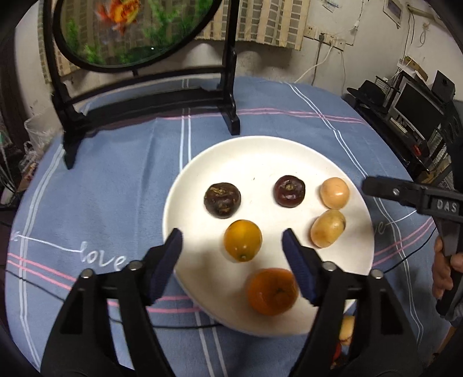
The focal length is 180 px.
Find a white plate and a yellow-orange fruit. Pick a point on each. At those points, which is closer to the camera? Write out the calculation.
White plate: at (255, 151), depth ≈ 25.5 cm
Yellow-orange fruit: at (242, 240), depth ≈ 15.1 cm
Comparison: 15.1 < 25.5
Closer to the camera: yellow-orange fruit
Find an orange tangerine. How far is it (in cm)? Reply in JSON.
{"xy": [272, 291], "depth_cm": 12.2}
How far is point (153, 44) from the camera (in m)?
0.205
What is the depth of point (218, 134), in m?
0.313
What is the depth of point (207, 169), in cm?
22.6
